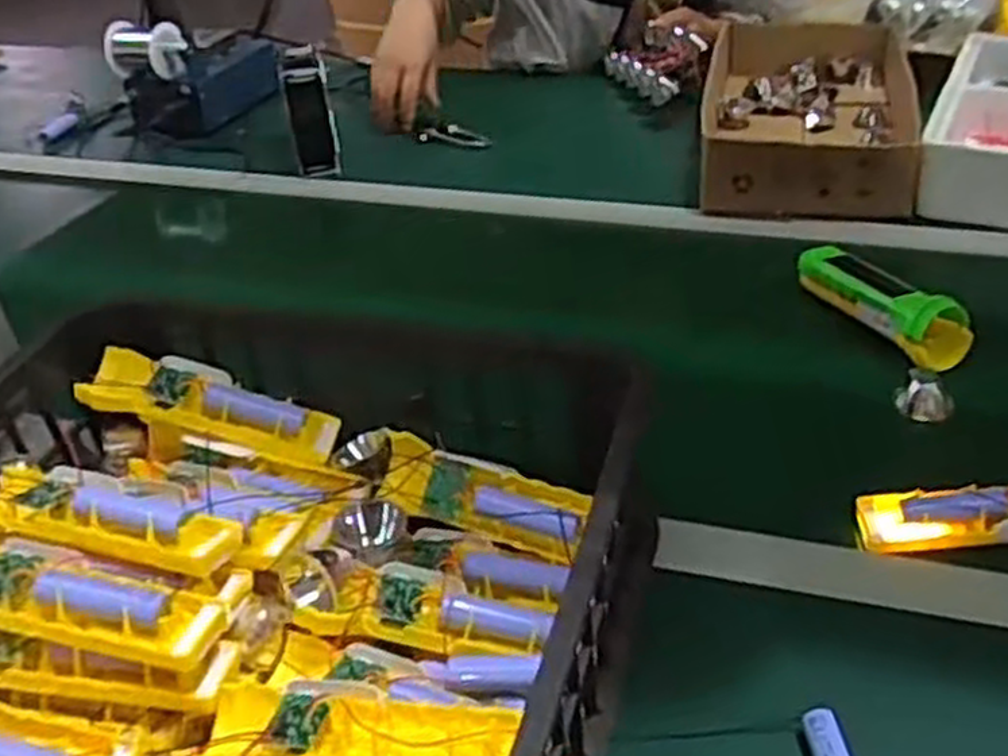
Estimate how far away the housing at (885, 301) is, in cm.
85.1
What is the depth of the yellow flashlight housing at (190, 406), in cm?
67.3
